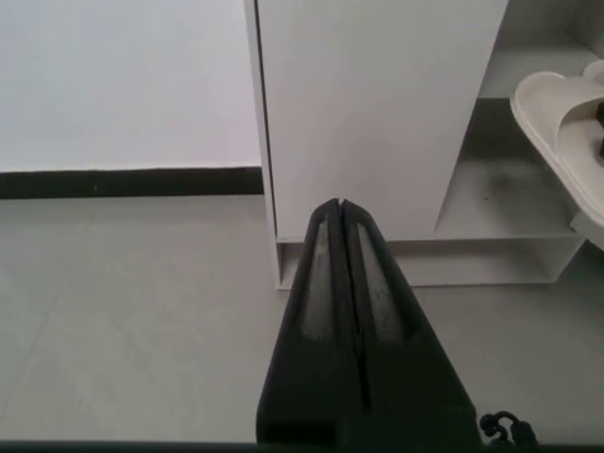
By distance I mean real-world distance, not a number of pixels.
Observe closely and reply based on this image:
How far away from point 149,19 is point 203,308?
0.391 meters

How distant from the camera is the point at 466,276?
0.614 metres

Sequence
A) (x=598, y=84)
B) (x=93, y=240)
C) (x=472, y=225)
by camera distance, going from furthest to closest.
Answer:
(x=93, y=240)
(x=472, y=225)
(x=598, y=84)

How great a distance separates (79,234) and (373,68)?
549 mm

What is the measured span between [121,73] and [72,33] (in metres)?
0.072

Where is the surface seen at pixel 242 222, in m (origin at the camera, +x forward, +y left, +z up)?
(0.677, 0.099, 0.007)

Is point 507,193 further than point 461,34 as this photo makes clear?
Yes

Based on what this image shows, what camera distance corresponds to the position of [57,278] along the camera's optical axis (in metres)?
0.618

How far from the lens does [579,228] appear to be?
51.2cm

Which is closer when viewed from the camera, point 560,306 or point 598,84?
point 598,84

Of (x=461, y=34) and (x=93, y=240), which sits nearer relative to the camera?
(x=461, y=34)

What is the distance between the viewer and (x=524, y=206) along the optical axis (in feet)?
1.789

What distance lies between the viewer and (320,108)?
1.237 ft

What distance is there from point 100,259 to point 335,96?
1.534 feet

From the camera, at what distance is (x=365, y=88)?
365 millimetres

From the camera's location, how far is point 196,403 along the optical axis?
19.84 inches

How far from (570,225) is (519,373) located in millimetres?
206

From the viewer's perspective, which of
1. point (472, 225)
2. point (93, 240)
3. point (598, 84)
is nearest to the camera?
point (598, 84)

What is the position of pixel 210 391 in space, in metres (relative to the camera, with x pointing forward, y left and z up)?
(0.513, 0.115, -0.208)

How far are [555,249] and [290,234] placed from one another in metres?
0.398

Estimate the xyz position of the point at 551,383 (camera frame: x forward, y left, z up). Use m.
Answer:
(0.530, -0.329, -0.207)

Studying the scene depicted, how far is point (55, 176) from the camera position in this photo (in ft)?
2.232

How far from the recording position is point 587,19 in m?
0.504
